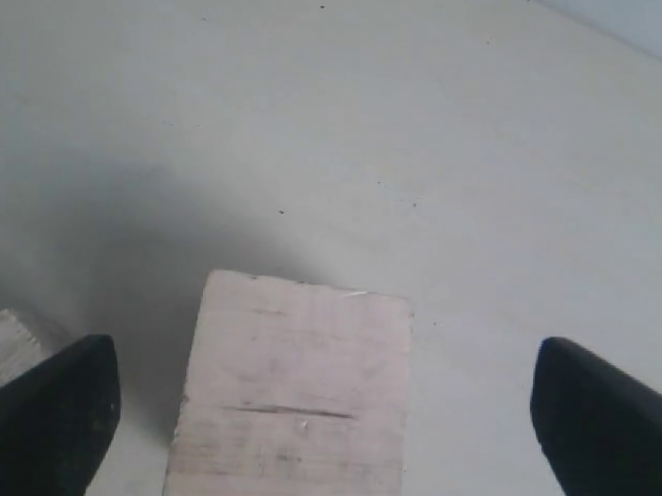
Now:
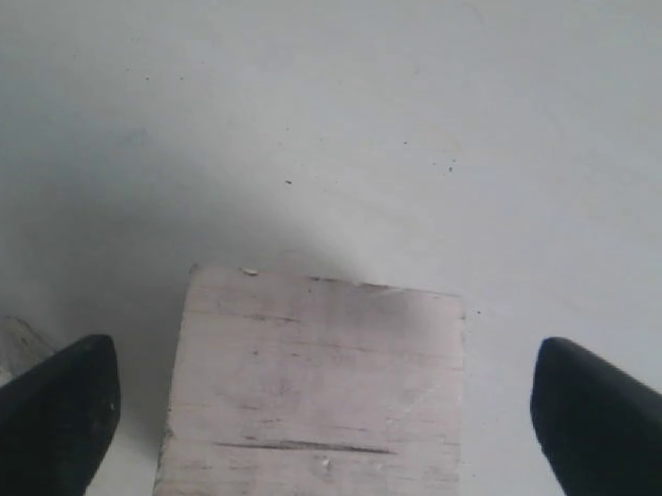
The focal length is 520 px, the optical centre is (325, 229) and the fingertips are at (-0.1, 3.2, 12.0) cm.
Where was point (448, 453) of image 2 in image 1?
[397, 418]
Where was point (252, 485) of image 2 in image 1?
[247, 440]
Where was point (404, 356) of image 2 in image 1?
[366, 343]
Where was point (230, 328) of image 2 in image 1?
[235, 319]
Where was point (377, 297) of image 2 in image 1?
[347, 297]
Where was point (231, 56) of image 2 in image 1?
[237, 109]
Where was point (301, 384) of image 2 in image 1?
[287, 363]
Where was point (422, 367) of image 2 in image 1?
[379, 352]
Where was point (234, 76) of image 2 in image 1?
[239, 125]
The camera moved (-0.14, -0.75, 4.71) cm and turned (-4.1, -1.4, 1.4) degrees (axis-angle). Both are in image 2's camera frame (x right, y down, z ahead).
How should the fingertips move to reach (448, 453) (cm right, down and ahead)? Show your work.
Match in image 1: (397, 418)
Lens distortion: small
With the camera's turn undone = (397, 418) rotated by (4.1, 1.4, -1.4) degrees = (412, 376)
Disparity in y = 376 - 453 = -77 px
Pixels from centre = 376 - 229 = 147 px
Depth = (focal length * move down - pixels from centre * move ahead) / disparity = (520 * (-0.75) - 147 * 4.71) / (-77) = (-390 - 692.37) / (-77) = -1082.37 / (-77) = 14.1 cm
Right of the camera = (x - centre x) * depth / focal length = (448 - 325) * 14.1 / 520 = 3.3 cm
Down from the camera = (y - centre y) * depth / focal length = (453 - 229) * 14.1 / 520 = 6.1 cm
Offset = (right, down, depth) - fingertips = (3.3, 6.1, 14.1) - (-0.1, 3.2, 12.0) = (3.4, 2.9, 2.1) cm
Would the fingertips close on that exact spot? no
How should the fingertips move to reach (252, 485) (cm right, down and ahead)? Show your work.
Match in image 1: (247, 440)
Lens distortion: small
With the camera's turn undone = (247, 440) rotated by (4.1, 1.4, -1.4) degrees = (266, 399)
Disparity in y = 399 - 485 = -86 px
Pixels from centre = 399 - 229 = 170 px
Depth = (focal length * move down - pixels from centre * move ahead) / disparity = (520 * (-0.75) - 170 * 4.71) / (-86) = (-390 - 800.7) / (-86) = -1190.7 / (-86) = 13.8 cm
Right of the camera = (x - centre x) * depth / focal length = (252 - 325) * 13.8 / 520 = -1.9 cm
Down from the camera = (y - centre y) * depth / focal length = (485 - 229) * 13.8 / 520 = 6.8 cm
Offset = (right, down, depth) - fingertips = (-1.9, 6.8, 13.8) - (-0.1, 3.2, 12.0) = (-1.8, 3.6, 1.8) cm
Would the fingertips close on that exact spot? no
